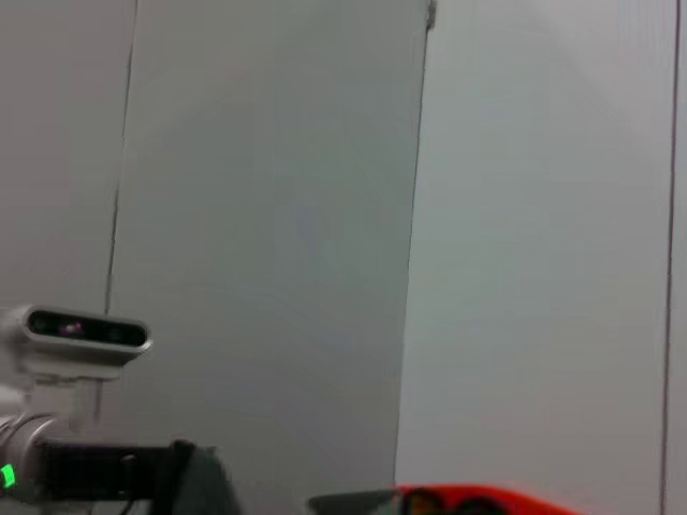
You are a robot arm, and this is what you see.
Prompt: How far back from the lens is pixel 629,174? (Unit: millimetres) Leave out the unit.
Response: 637

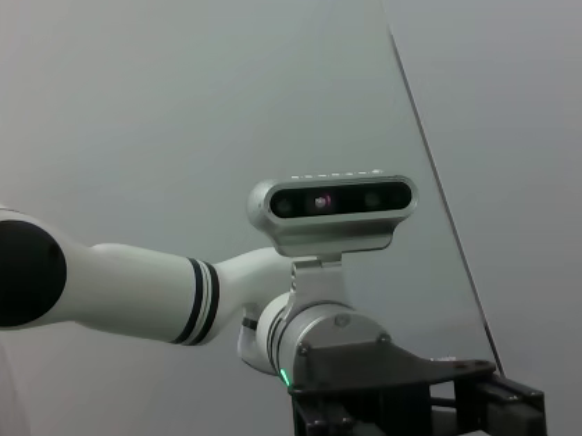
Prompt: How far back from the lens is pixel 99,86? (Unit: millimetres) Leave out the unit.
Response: 724

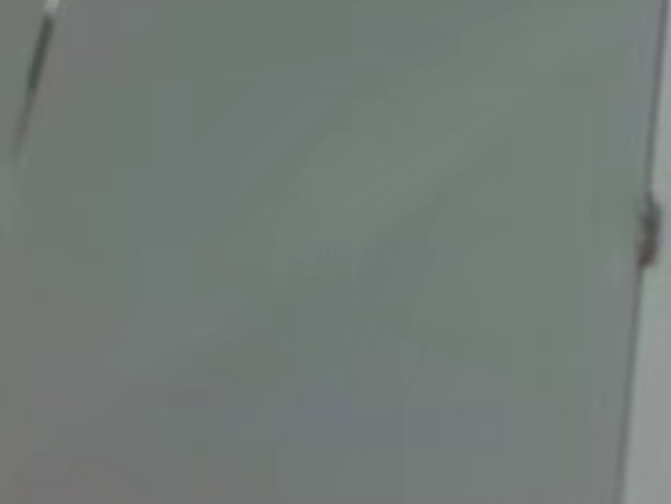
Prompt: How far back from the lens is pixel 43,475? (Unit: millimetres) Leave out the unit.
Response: 776

